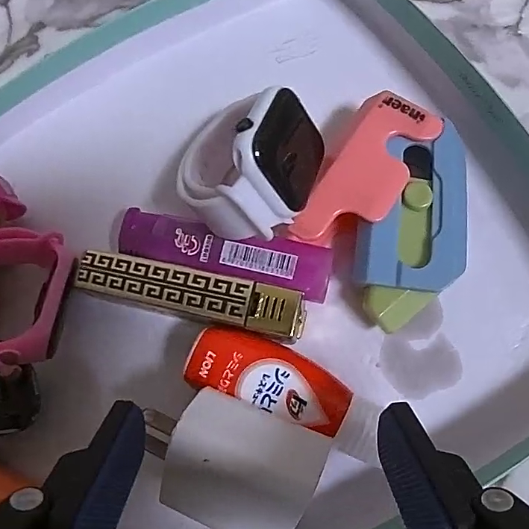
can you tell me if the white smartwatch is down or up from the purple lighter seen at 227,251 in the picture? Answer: up
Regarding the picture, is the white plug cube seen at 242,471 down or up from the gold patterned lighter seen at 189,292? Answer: down
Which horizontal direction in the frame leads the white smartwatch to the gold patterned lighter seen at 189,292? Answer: left
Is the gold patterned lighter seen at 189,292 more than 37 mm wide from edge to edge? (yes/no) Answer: no
